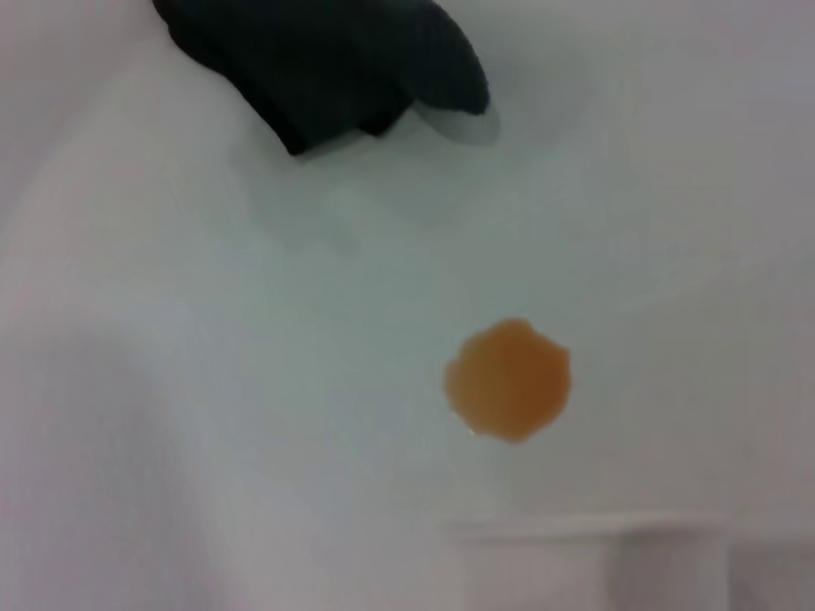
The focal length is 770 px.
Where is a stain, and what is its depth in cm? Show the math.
Pixel: (507, 382)
Edge pixels: (472, 431), (543, 336)
Apparent size = √((543 − 472)² + (431 − 336)²) = 119 px
True size ≈ 4.0 cm
Distance = focal length × true size / apparent size = 770 × 4.0 / 119 = 25.9 cm
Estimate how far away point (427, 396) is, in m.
0.247
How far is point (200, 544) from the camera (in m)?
0.232
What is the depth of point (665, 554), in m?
0.229
